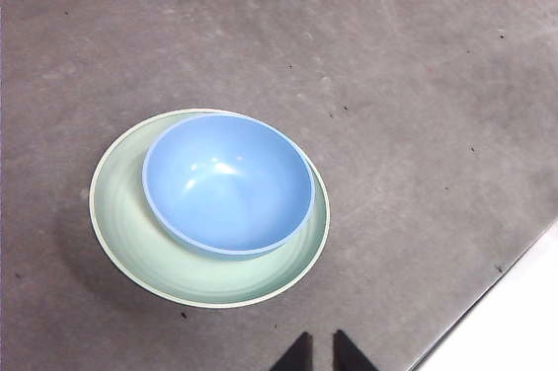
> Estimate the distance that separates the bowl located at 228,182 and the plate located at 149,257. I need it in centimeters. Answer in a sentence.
The bowl located at 228,182 and the plate located at 149,257 sit about 10.2 cm from each other.
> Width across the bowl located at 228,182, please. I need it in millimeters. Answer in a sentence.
The real width of the bowl located at 228,182 is roughly 137 mm.
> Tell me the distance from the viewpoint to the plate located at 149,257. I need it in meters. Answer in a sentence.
The range from the camera to the plate located at 149,257 is 0.366 m.
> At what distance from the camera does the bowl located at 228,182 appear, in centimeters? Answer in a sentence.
The bowl located at 228,182 has a depth from the camera of 42.1 cm.
